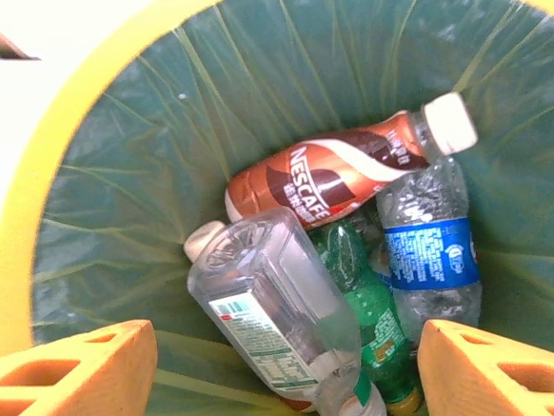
1. Calculate the distance from the green bottle seen at 373,329 to the blue-labelled bottle seen at 430,252. Reply in plain English.
The real-world distance between the green bottle seen at 373,329 and the blue-labelled bottle seen at 430,252 is approximately 2.6 inches.
2. I want to know how far the green bottle seen at 373,329 is from the camera. Reply in plain English.
The depth of the green bottle seen at 373,329 is 9.8 inches.
3. What's the straight distance from the brown bottle seen at 335,176 over to the spot at pixel 11,332? Reply in plain English.
distance from the brown bottle seen at 335,176 to the spot at pixel 11,332 is roughly 6.6 inches
4. Give me the range from the camera to the spot at pixel 108,411. Reply in plain English.
Measured from the camera, the spot at pixel 108,411 is 2.9 inches away.
5. What's the z-distance of the brown bottle seen at 335,176 from the camera? Reply in plain English.
The brown bottle seen at 335,176 lies at roughly 8.7 inches from the camera.
6. Depth order question: does the spot at pixel 11,332 come after the spot at pixel 481,310 going away from the camera?
No.
7. please estimate depth for the spot at pixel 283,387
Reply in plain English.
The depth of the spot at pixel 283,387 is 8.2 inches.
